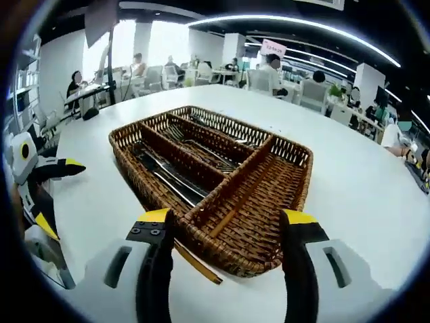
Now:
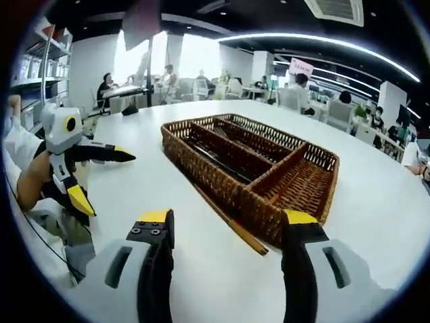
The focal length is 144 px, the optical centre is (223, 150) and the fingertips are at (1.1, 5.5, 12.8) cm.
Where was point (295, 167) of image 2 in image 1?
[259, 167]
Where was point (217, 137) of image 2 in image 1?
[164, 141]
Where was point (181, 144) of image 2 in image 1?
[123, 158]
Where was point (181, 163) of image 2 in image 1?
[128, 177]
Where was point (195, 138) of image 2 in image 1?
[145, 144]
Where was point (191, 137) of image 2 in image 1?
[142, 142]
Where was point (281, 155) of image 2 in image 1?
[241, 155]
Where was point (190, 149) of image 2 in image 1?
[130, 165]
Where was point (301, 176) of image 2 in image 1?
[266, 179]
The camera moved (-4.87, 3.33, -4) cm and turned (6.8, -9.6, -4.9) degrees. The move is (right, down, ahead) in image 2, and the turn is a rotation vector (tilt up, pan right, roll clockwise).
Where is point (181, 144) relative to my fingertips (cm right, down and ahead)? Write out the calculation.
Same point in image 1: (123, 158)
Lens distortion: too large to triangulate
Depth by eye ≈ 23.9 cm
Right of the camera ≈ -7.2 cm
Down from the camera ≈ -1.1 cm
From the fingertips = (right, down, depth) - fingertips = (-7.2, -1.1, 23.9) - (1.1, 5.5, 12.8) = (-8.3, -6.6, 11.1) cm
Between the fingers? no
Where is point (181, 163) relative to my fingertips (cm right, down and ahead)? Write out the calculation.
Same point in image 1: (128, 177)
Lens distortion: too large to triangulate
Depth by eye ≈ 25.7 cm
Right of the camera ≈ -7.9 cm
Down from the camera ≈ 2.3 cm
From the fingertips = (right, down, depth) - fingertips = (-7.9, 2.3, 25.7) - (1.1, 5.5, 12.8) = (-9.0, -3.2, 12.9) cm
Between the fingers? no
